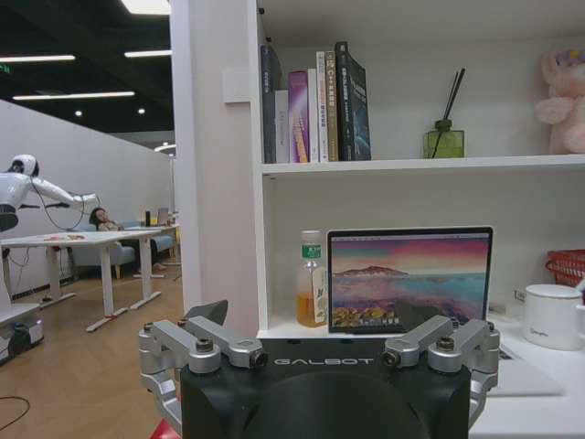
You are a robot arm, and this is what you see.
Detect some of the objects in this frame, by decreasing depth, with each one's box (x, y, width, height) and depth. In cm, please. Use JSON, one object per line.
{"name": "silver laptop", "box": [157, 208, 12, 18], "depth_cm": 511.5}
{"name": "blue sofa", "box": [72, 221, 103, 57], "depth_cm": 489.1}
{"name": "white table", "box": [125, 223, 56, 55], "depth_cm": 467.9}
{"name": "white table", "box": [0, 230, 161, 102], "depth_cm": 298.1}
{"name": "green glass reed diffuser", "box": [423, 68, 42, 90], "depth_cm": 90.2}
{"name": "pink plush toy", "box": [536, 50, 49, 104], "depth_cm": 84.8}
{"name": "red plastic basket", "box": [546, 250, 39, 36], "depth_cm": 84.5}
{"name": "book", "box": [274, 90, 16, 73], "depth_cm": 79.0}
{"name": "book", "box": [307, 69, 12, 94], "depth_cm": 77.4}
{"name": "book", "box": [288, 70, 22, 93], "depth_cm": 77.3}
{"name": "book", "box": [261, 45, 21, 118], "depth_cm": 77.3}
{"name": "book", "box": [335, 42, 36, 118], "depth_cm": 77.0}
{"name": "book", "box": [316, 51, 13, 111], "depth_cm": 76.8}
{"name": "book", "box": [325, 51, 14, 110], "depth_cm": 74.7}
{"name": "silver laptop", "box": [327, 227, 236, 170], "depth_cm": 66.2}
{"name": "white mug", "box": [523, 284, 62, 66], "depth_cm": 61.2}
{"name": "white table", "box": [470, 316, 115, 123], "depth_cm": 43.1}

